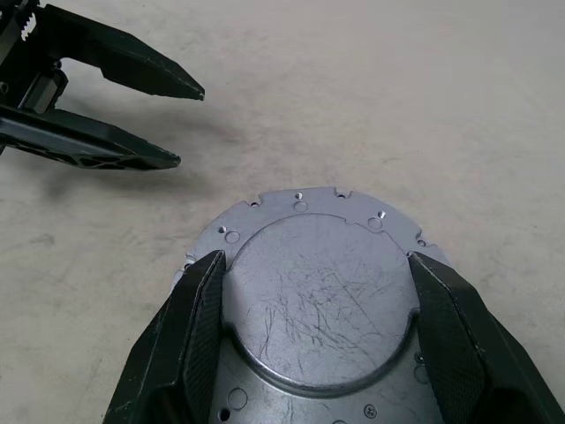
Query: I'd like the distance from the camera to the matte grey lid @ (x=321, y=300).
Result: roughly 3.8 in
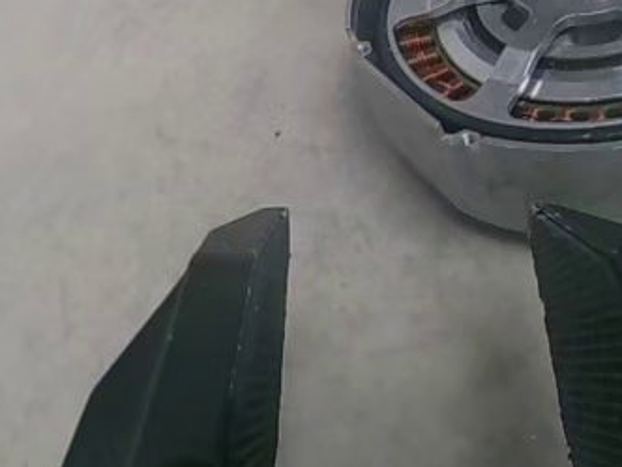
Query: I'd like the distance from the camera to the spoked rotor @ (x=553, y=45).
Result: roughly 4.7 in
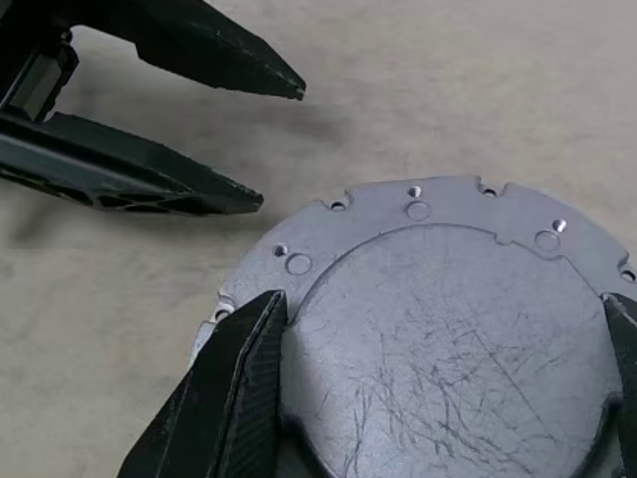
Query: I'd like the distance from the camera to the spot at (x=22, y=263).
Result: roughly 6.2 in
